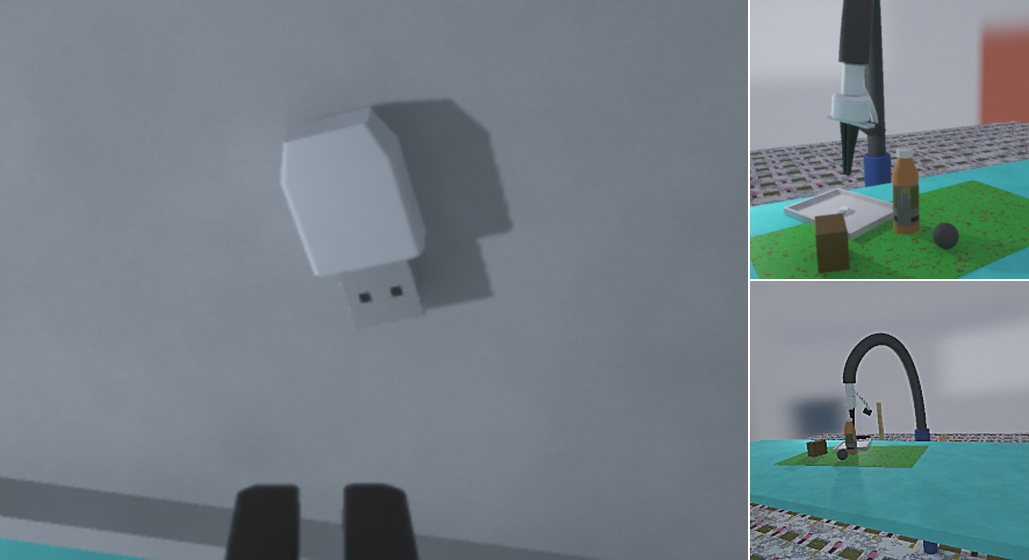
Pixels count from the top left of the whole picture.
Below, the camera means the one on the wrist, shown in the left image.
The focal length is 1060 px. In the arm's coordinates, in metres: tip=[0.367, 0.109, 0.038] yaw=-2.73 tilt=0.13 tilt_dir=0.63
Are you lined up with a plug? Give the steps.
Plug: pixel (357, 213)
Where the gripper would land: (380, 177)
Gap right in the picture ≈ -0.003 m
Gap up in the picture ≈ -0.007 m
Picture right, in the arm's axes = (cos(yaw), sin(yaw)) = (cos(-2.73), sin(-2.73)) = (-0.916, -0.400)
Picture up, in the arm's axes = (-sin(yaw), cos(yaw)) = (0.400, -0.916)
Move = gap right × picture right + gap up × picture up = -0.003 × (-0.916, -0.400) + (-0.007) × (0.400, -0.916) = (0.000, 0.008) m
Goal = tip + move = (0.367, 0.109) + (0.000, 0.008) = (0.367, 0.117) m
Distance to move = √(0.000² + 0.008²) = 0.008 m
Lined up (within 0.02 m)? 0.008 < 0.02, so yes
